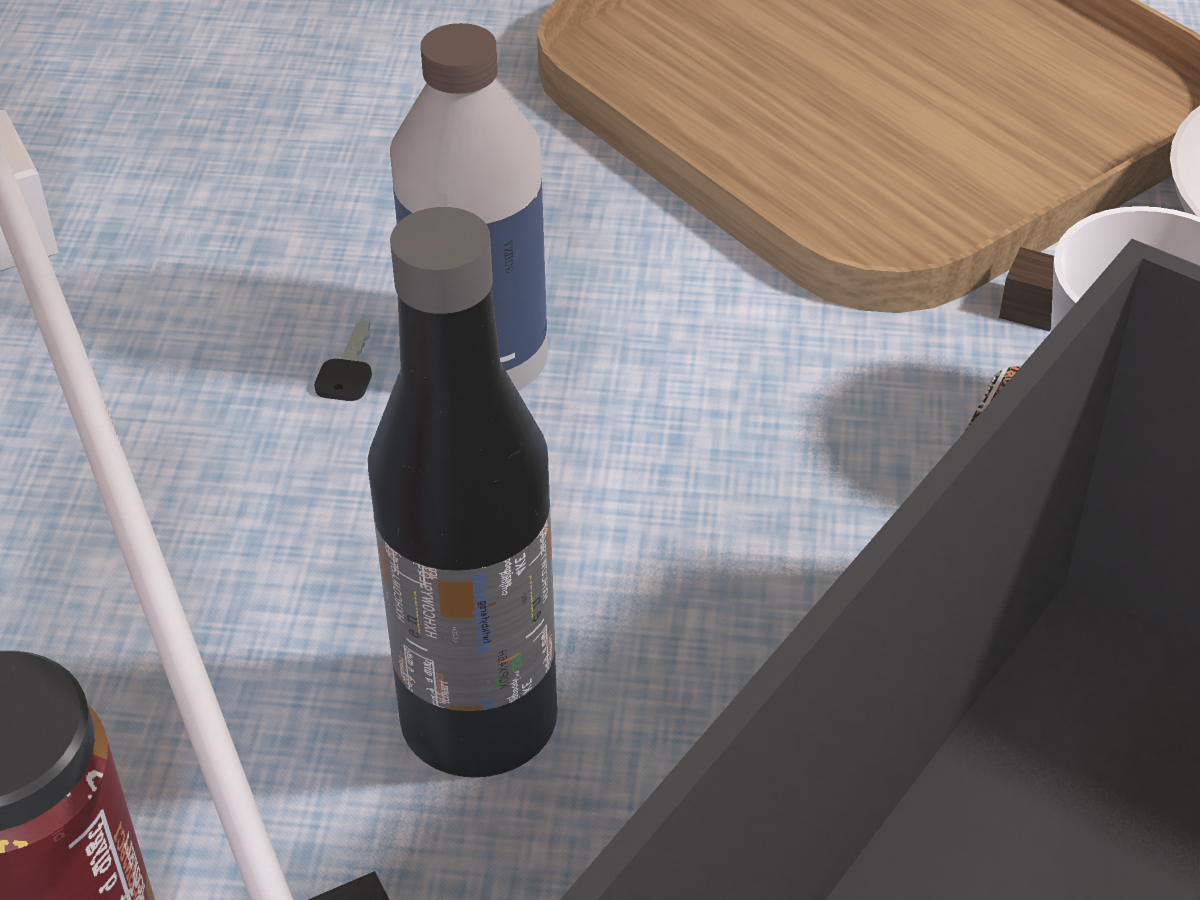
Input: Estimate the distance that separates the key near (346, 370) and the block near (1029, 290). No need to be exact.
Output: 309 mm
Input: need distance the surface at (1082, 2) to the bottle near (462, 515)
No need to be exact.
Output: 606 mm
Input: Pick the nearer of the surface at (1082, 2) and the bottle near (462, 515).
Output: the bottle near (462, 515)
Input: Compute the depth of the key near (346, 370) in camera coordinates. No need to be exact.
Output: 898 mm
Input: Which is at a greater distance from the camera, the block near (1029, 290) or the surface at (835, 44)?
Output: the surface at (835, 44)
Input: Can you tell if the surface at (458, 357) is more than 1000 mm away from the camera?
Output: no
